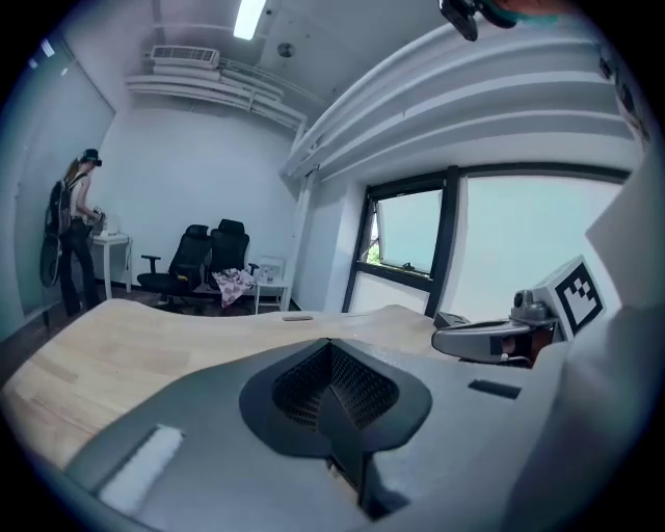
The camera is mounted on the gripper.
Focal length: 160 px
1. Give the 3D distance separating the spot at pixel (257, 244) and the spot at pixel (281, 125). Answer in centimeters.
200.7 cm or so.
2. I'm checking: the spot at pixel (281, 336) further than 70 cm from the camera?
No.
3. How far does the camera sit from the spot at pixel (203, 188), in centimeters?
About 165.0 cm from the camera.
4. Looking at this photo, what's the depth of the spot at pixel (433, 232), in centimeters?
Roughly 120.8 cm from the viewpoint.
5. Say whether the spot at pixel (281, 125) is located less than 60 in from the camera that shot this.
No.
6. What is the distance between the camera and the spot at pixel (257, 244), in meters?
It's roughly 2.182 m from the lens.
